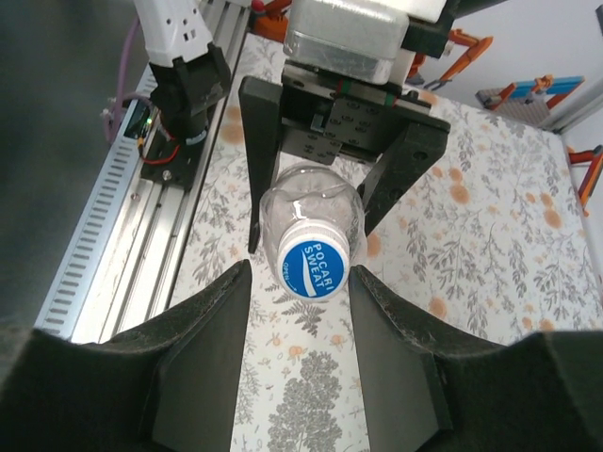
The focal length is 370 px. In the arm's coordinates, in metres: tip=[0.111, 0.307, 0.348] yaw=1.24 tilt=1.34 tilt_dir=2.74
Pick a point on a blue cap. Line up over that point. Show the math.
Blue cap: pixel (313, 268)
Spot straight below the gripper: (299, 272)
Error right in the image ≈ 0.003 m
Error up in the image ≈ -0.001 m
Image right, in the arm's axes = (cos(yaw), sin(yaw)) = (cos(1.24), sin(1.24)) = (0.325, 0.946)
Image up, in the arm's axes = (-sin(yaw), cos(yaw)) = (-0.946, 0.325)
Move = error right × image right + error up × image up = 0.003 × (0.325, 0.946) + (-0.001) × (-0.946, 0.325) = (0.002, 0.003) m
New position = tip + move = (0.111, 0.307) + (0.002, 0.003) = (0.113, 0.310) m
Distance to move = √(0.002² + 0.003²) = 0.004 m
Lined up already (within 0.02 m)? 0.004 < 0.02, so yes
